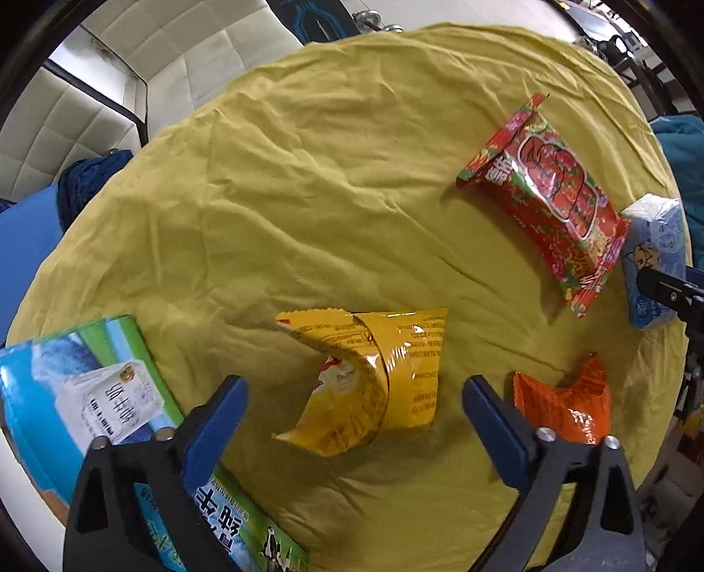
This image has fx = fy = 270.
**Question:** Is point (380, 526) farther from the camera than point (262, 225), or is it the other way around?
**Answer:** point (380, 526)

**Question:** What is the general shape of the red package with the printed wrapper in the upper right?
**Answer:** It is an elongated, roughly rectangular shape with crimped ends.

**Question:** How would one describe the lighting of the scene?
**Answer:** Bright and fairly even

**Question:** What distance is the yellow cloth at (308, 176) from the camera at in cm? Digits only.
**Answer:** 12.3

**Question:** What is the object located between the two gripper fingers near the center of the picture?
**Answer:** It is a crumpled, shiny yellow wrapper or packet with printed text.

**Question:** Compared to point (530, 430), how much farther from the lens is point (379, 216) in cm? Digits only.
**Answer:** 6.3

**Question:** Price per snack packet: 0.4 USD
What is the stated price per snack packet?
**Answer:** 0.4 USD

